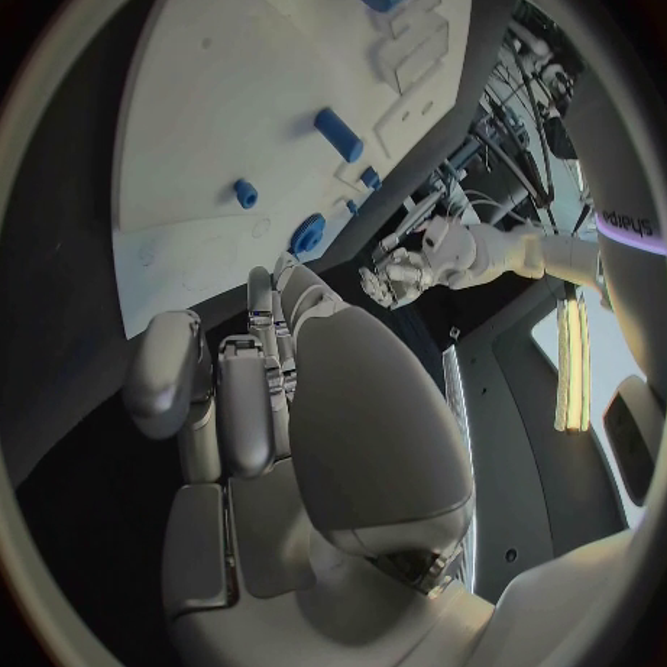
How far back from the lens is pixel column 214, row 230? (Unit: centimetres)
Approximately 14.3 cm.

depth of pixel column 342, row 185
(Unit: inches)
Approximately 9.4 in.

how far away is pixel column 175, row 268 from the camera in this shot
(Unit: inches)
Approximately 5.3 in.

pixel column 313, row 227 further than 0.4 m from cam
Nope.

